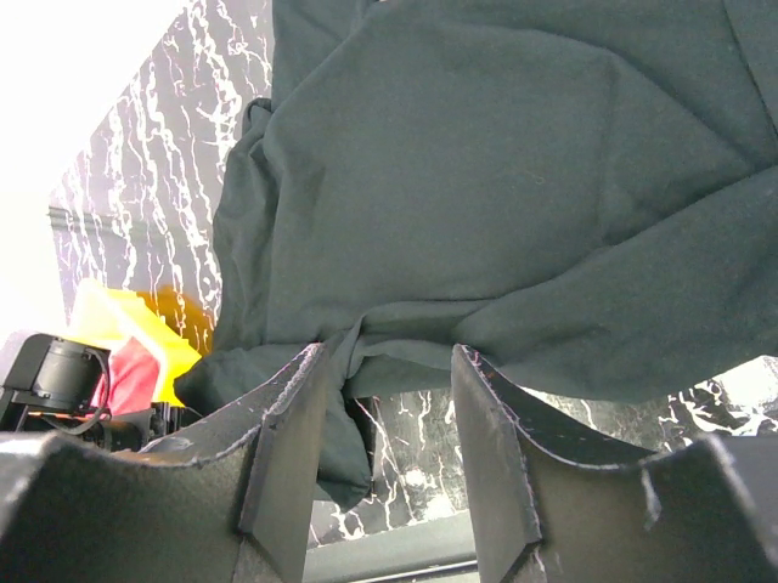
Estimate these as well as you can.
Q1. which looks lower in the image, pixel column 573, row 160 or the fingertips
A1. the fingertips

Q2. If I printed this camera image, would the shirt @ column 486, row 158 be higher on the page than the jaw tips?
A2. yes

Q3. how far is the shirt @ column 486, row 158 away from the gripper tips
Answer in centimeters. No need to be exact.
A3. 27

